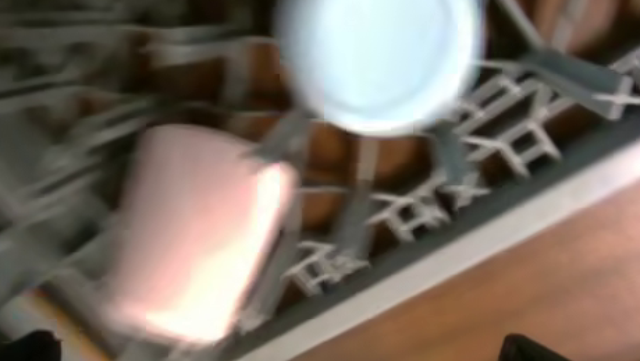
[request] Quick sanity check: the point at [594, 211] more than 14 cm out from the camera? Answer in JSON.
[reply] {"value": true}
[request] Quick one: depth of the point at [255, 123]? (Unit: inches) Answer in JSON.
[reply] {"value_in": 10.2}
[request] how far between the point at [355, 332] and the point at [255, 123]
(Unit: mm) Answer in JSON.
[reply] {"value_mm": 156}
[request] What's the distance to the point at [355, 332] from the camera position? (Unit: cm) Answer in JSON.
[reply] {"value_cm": 30.8}
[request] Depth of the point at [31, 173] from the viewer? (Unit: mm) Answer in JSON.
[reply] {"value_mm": 262}
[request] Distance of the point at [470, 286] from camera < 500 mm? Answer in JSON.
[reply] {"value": true}
